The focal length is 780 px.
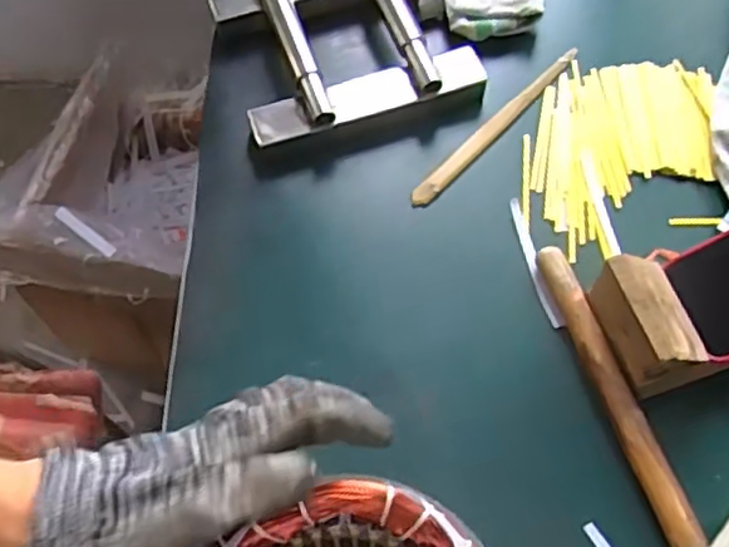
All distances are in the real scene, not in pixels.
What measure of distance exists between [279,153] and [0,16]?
110.0cm

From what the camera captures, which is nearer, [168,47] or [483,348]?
[483,348]

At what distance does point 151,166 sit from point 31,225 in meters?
0.36

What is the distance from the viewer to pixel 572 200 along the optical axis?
24.12 inches

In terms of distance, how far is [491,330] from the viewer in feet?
1.83

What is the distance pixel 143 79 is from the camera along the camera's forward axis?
122.3 centimetres

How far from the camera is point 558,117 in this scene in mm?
650

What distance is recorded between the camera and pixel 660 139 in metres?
0.64

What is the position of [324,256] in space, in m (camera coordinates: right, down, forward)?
(-0.030, -0.013, 0.588)

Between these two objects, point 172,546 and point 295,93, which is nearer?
point 172,546

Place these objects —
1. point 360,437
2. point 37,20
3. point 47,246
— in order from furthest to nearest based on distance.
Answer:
point 37,20
point 47,246
point 360,437

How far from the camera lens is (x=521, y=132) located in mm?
641

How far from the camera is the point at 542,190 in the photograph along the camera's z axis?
2.031 ft

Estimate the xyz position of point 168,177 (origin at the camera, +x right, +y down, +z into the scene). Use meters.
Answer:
(-0.317, -0.156, 1.257)

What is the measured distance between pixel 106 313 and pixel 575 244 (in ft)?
2.45

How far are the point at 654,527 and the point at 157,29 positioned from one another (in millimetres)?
1341

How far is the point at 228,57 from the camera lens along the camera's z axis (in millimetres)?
688

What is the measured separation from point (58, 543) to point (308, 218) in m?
0.35

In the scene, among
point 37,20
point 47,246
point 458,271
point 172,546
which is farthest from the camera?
point 37,20

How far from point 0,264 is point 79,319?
0.633ft

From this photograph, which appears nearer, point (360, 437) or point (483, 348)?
point (360, 437)

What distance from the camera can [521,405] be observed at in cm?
53.3

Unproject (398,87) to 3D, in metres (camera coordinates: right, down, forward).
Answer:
(0.028, -0.155, 0.643)
